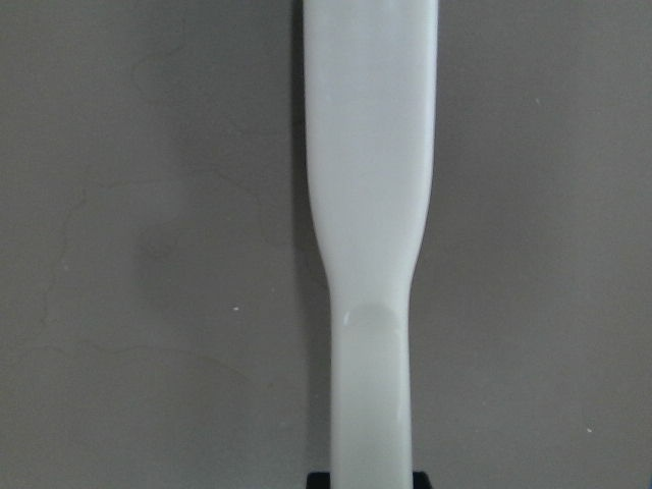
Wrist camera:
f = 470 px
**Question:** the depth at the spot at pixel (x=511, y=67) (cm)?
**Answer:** The estimated depth of the spot at pixel (x=511, y=67) from the camera is 19.5 cm.

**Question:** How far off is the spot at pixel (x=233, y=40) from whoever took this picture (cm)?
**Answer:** The camera is separated from the spot at pixel (x=233, y=40) by 18.6 cm.

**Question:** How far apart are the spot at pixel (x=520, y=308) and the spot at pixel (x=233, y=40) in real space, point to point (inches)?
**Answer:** Measured point to point, the spot at pixel (x=520, y=308) and the spot at pixel (x=233, y=40) are 6.5 in apart.

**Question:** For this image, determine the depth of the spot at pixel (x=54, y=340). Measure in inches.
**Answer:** The spot at pixel (x=54, y=340) has a depth from the camera of 7.8 in.

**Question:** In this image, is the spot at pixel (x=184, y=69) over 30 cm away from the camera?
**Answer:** No.

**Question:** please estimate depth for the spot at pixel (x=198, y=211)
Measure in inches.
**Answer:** The spot at pixel (x=198, y=211) is at a depth of 7.7 in.

